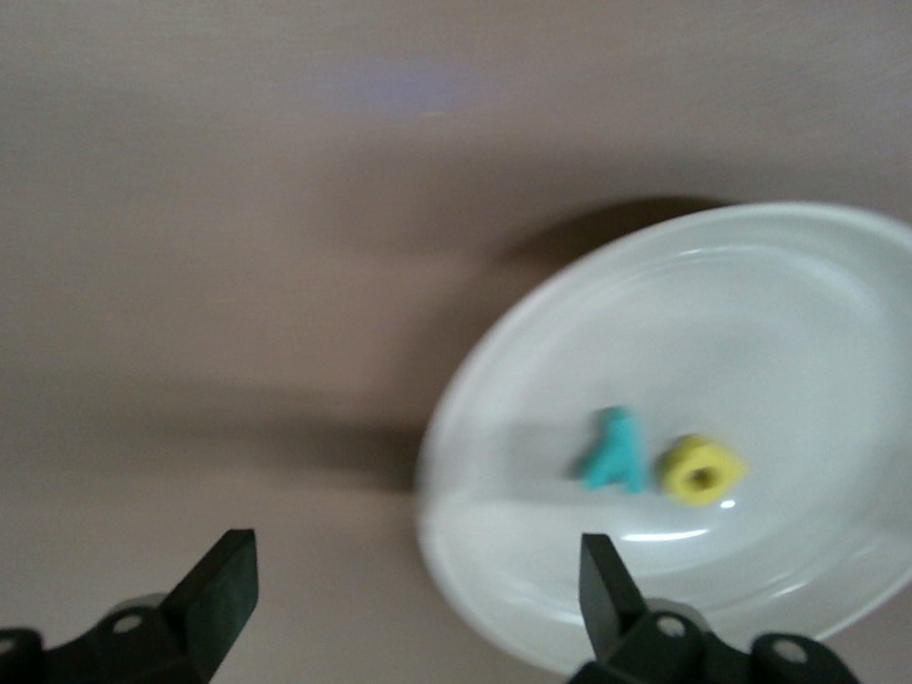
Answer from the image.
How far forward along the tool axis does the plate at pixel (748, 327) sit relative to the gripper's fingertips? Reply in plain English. Only counting the approach direction, the plate at pixel (748, 327) is forward of the fingertip plane by 1.1 in.
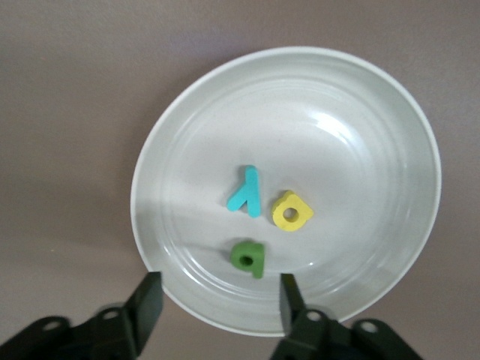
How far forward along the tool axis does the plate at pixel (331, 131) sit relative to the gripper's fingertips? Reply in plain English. Only counting the approach direction, the plate at pixel (331, 131) is forward of the fingertip plane by 1.4 in.
